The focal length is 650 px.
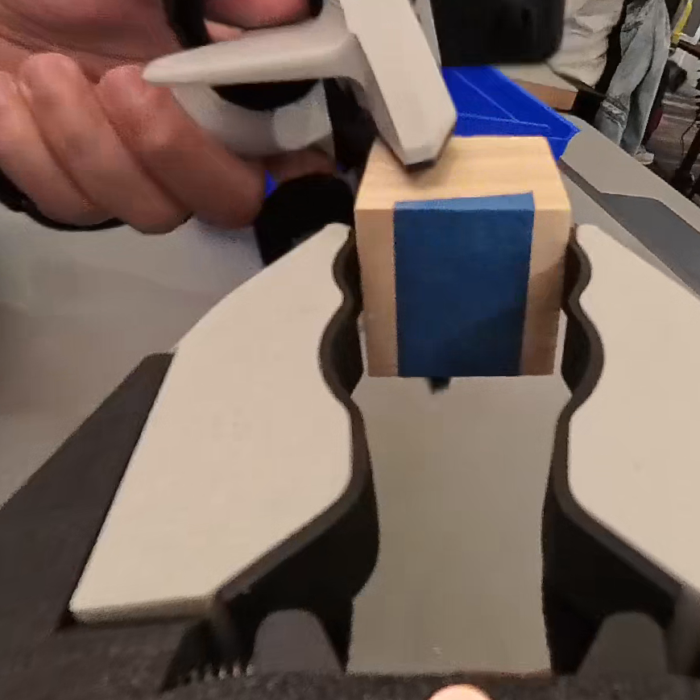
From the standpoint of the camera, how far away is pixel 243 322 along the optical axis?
10.2 cm

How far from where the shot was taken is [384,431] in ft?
1.09

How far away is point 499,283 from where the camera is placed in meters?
0.12

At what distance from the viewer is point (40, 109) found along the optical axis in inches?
7.39

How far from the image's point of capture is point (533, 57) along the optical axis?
234 millimetres

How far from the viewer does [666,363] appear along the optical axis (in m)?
0.09

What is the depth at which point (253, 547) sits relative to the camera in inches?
2.83

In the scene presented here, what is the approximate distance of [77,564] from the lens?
74 mm
